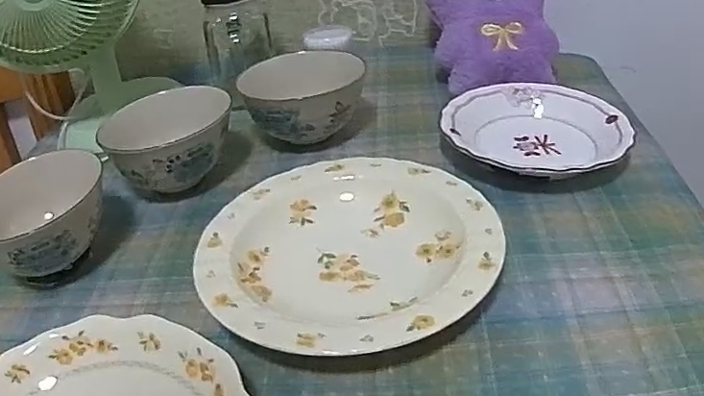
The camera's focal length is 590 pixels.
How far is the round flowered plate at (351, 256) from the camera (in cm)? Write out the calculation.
Physical size ≈ 20.1 cm
Edges: (195, 278), (503, 235)
Apparent size = sqrt((503 - 195)^2 + (278 - 235)^2) = 311 px
Depth = focal length * physical size / apparent size = 590 * 20.1 / 311 = 38.1 cm
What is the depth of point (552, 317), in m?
0.368
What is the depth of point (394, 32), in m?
0.727
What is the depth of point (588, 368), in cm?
33.5
